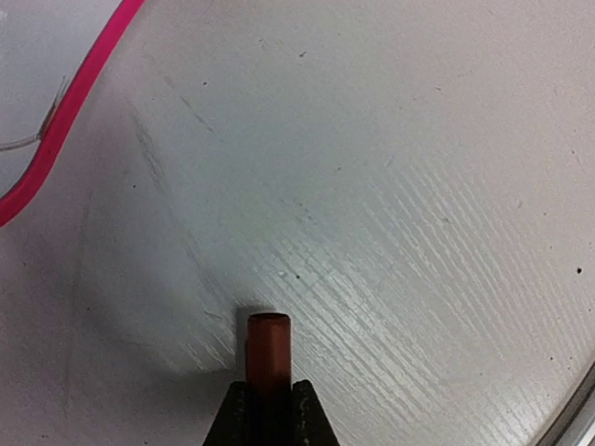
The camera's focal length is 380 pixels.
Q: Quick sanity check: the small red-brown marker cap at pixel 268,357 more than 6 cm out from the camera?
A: Yes
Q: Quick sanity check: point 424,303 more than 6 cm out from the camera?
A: Yes
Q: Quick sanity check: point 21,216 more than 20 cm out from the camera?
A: No
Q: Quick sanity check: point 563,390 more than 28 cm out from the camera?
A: No
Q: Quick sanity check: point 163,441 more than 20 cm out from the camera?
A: No
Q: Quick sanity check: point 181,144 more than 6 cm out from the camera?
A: Yes
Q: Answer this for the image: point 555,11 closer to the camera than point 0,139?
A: No
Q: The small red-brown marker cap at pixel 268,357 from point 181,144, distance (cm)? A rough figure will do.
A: 6 cm
